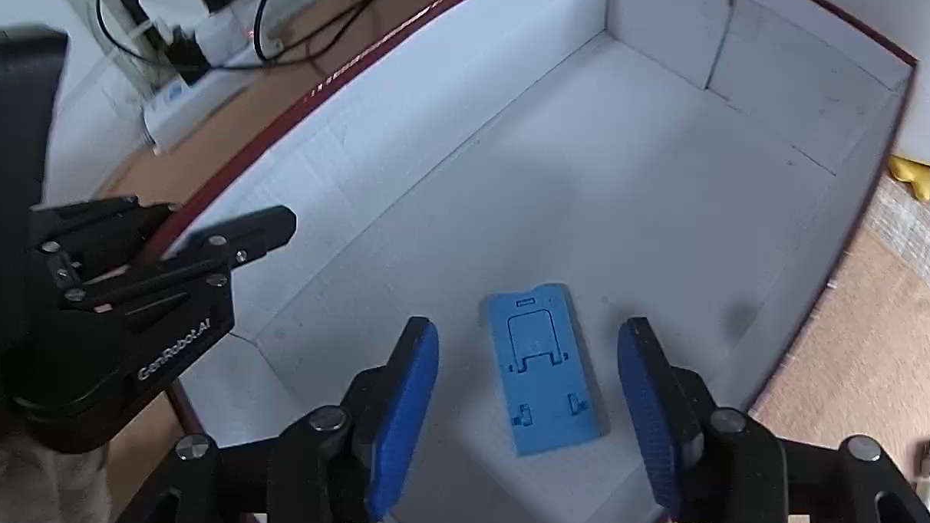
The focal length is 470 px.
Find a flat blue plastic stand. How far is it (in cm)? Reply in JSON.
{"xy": [548, 381], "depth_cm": 19.6}
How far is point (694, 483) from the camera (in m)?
0.065
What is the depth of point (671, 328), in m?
0.210
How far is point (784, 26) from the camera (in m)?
0.202
